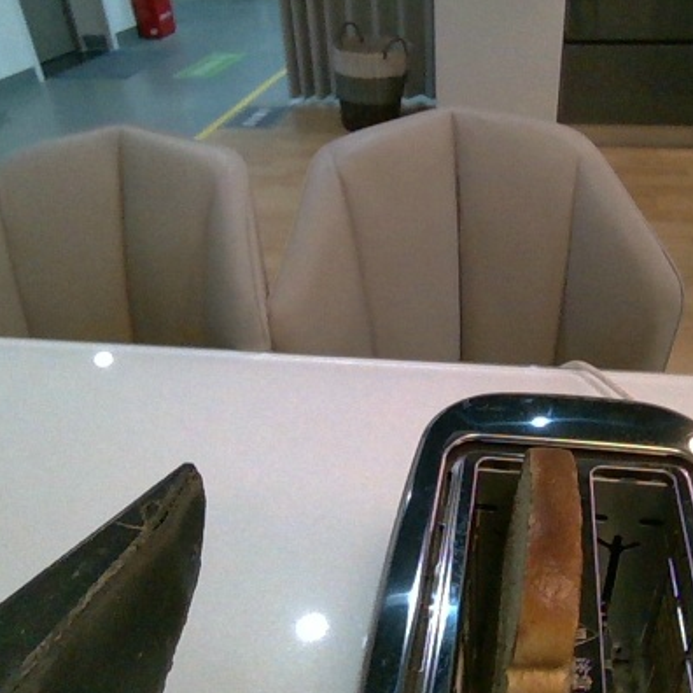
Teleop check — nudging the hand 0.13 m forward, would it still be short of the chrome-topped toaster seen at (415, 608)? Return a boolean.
False
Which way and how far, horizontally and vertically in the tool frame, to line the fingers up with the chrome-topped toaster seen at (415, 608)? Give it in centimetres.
Left 1.5 cm; down 15.1 cm
